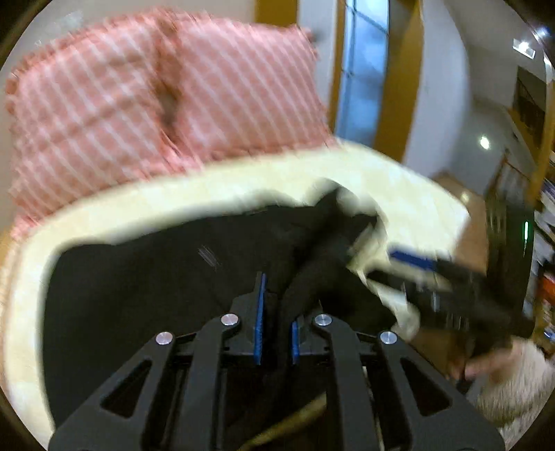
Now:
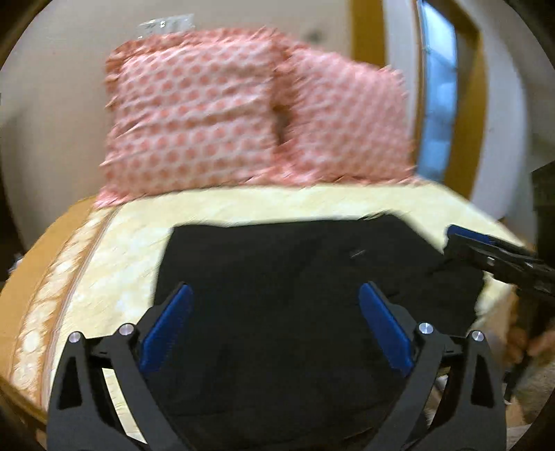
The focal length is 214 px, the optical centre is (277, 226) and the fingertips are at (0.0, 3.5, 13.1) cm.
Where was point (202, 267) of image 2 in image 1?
[73, 295]
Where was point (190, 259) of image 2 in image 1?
[66, 287]
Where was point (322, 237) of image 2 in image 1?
[174, 245]
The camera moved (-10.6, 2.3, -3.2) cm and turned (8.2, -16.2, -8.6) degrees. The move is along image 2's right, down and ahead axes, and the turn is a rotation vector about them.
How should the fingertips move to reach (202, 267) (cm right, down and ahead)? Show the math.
In image 1: (73, 295)
Lens distortion: too large to triangulate
Depth ≈ 22.8 cm
Right of the camera ≈ -8.5 cm
Down from the camera ≈ 4.6 cm
Offset = (right, down, depth) - fingertips = (-8.5, 4.6, 22.8) - (0.0, 3.5, 13.1) = (-8.5, 1.1, 9.7) cm
Between the fingers? no
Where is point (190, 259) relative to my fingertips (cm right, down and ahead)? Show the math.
In image 1: (66, 287)
Lens distortion: too large to triangulate
Depth ≈ 23.8 cm
Right of the camera ≈ -10.3 cm
Down from the camera ≈ 3.9 cm
Offset = (right, down, depth) - fingertips = (-10.3, 3.9, 23.8) - (0.0, 3.5, 13.1) = (-10.3, 0.4, 10.7) cm
Between the fingers? no
